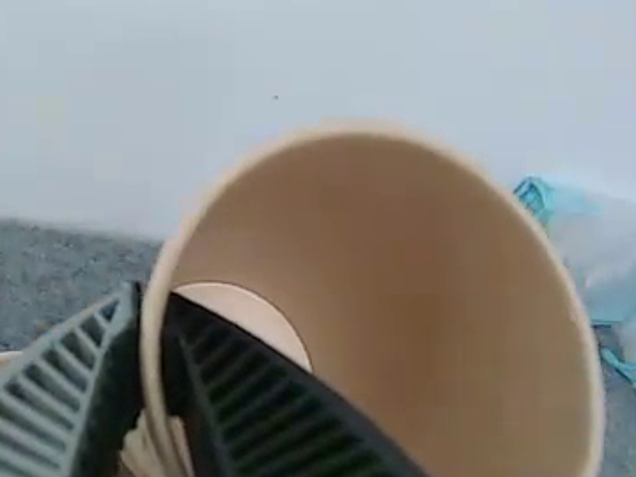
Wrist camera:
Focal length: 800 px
how far away is the light blue bag at column 617, row 261 from the camera in this shot
a. 0.44 metres
b. 0.65 metres
b.
Can you tell me which is farther away, the spot at column 279, row 422 or the spot at column 399, row 84?
a. the spot at column 399, row 84
b. the spot at column 279, row 422
a.
the camera and the spot at column 174, row 383 less than 0.05 metres apart?
a. No
b. Yes
a.
What depth would a depth sensor at the camera report for the spot at column 82, row 64?
a. 0.65 metres
b. 0.37 metres
b.
I'm wondering how far the spot at column 121, row 123 is from the light blue bag at column 617, row 261.
a. 1.73 metres
b. 1.08 metres
c. 0.42 metres
d. 0.67 metres
c.
What's the camera's distance to the spot at column 133, row 94?
a. 0.40 metres
b. 0.25 metres
c. 0.63 metres
a.
how far away is the spot at column 121, row 123 from the camera in this shot
a. 0.41 metres
b. 0.20 metres
a.
What is the depth value of the spot at column 6, row 300?
a. 0.72 metres
b. 0.40 metres
b.
